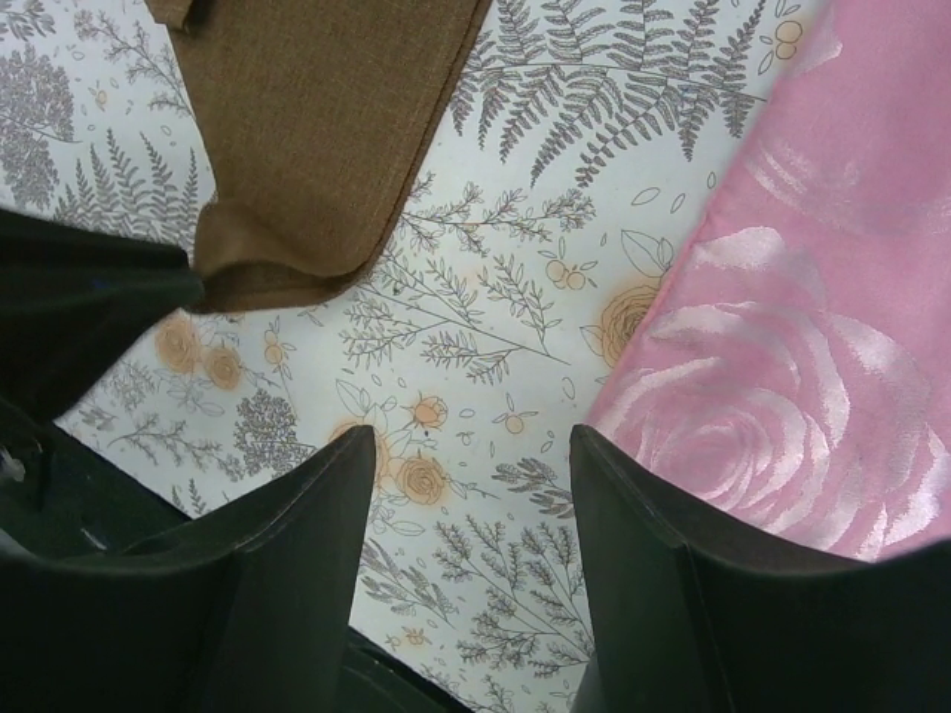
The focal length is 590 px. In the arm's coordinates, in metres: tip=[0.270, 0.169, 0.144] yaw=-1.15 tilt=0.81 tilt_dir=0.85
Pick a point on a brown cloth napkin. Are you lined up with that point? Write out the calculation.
Brown cloth napkin: pixel (318, 95)
Going straight down, the gripper lands at: (589, 366)
Offset right in the picture: about -0.142 m
Offset up in the picture: about 0.131 m
Picture right, in the arm's axes = (cos(yaw), sin(yaw)) = (cos(-1.15), sin(-1.15)) = (0.408, -0.913)
Picture up, in the arm's axes = (-sin(yaw), cos(yaw)) = (0.913, 0.408)
Move = offset right * picture right + offset up * picture up = -0.142 * (0.408, -0.913) + 0.131 * (0.913, 0.408) = (0.062, 0.183) m
Target = tip + move = (0.270, 0.169) + (0.062, 0.183) = (0.332, 0.352) m
Distance to move = sqrt(0.062^2 + 0.183^2) = 0.193 m
Lined up (within 0.02 m)? 0.193 >= 0.02, so no
